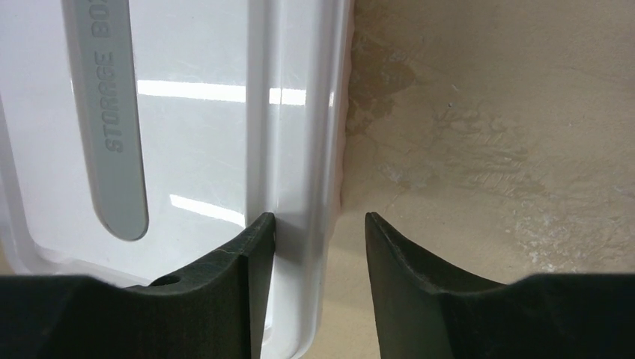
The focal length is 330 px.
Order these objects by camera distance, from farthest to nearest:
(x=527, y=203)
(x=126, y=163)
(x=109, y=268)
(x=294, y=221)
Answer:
1. (x=527, y=203)
2. (x=109, y=268)
3. (x=126, y=163)
4. (x=294, y=221)

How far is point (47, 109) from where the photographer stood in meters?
0.18

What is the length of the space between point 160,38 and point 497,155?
0.23m

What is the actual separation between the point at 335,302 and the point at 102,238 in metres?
0.21

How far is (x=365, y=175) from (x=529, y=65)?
0.14 m

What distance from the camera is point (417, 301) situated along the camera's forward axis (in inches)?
2.65

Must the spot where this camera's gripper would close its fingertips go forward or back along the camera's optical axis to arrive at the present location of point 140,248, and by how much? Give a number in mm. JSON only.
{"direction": "forward", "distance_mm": 35}

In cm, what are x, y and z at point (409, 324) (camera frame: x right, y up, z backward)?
(2.0, -3.1, -7.3)

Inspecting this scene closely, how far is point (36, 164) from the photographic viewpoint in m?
0.20

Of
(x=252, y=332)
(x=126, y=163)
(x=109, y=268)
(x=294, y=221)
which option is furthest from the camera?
(x=109, y=268)

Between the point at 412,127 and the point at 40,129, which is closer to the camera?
the point at 40,129

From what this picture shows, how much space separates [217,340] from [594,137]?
0.880 ft

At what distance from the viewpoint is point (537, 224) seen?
0.25 meters

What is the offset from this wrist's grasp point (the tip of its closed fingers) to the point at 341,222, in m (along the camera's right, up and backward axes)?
(0.018, -0.020, -0.153)

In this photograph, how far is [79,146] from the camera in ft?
0.59

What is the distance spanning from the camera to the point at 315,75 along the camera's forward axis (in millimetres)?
129

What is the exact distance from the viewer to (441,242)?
27.6cm

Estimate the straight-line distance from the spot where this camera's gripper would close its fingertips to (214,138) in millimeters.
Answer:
63

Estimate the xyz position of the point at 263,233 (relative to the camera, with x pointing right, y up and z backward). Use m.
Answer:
(-0.021, -0.018, -0.117)

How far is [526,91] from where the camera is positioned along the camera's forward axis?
0.23m

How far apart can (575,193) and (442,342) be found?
0.783 feet

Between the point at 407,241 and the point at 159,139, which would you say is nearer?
the point at 407,241

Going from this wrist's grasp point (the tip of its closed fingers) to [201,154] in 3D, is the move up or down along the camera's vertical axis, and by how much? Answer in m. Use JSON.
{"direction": "up", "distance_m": 0.030}

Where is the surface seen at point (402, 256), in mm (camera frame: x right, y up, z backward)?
(22, -20, -91)

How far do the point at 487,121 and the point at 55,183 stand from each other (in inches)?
11.52

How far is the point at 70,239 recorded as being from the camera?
204mm
